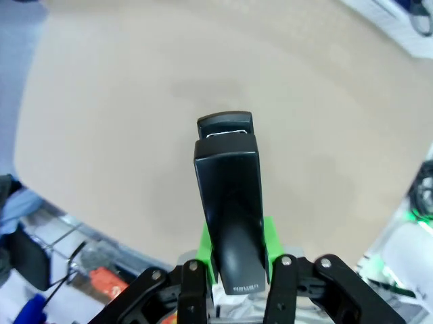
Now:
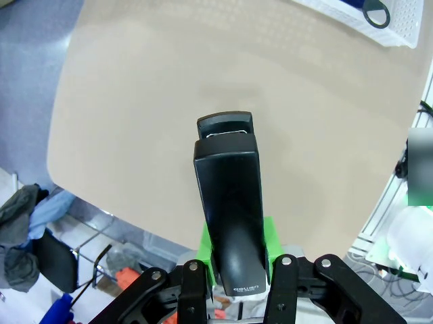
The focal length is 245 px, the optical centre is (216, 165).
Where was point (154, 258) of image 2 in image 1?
[130, 259]
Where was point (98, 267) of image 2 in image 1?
[72, 265]
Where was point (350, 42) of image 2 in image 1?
[381, 46]
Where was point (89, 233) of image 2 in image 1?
[64, 229]
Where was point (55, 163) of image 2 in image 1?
[23, 161]
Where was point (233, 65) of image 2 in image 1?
[249, 56]
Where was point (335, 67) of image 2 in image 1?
[365, 73]
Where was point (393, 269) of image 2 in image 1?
[385, 284]
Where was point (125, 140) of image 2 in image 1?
[107, 140]
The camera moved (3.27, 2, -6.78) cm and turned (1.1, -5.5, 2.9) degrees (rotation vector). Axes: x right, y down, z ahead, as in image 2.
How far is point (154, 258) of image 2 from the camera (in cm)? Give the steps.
Same point in image 1: (130, 259)
Lens distortion: too large to triangulate
Depth by eye ≈ 149.5 cm
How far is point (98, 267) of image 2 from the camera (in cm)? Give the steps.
Same point in image 1: (72, 265)
Lens distortion: too large to triangulate
Depth by eye ≈ 143.8 cm
